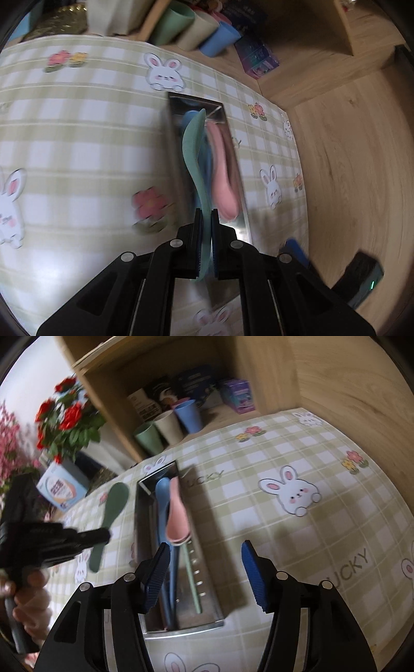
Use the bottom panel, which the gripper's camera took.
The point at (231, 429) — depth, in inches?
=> 15.0
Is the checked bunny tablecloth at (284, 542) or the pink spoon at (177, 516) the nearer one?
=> checked bunny tablecloth
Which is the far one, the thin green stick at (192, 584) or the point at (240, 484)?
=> point at (240, 484)
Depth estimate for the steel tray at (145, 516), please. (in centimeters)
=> 26.9
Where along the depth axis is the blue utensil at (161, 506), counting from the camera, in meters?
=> 0.272
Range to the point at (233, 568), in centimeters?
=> 18.5
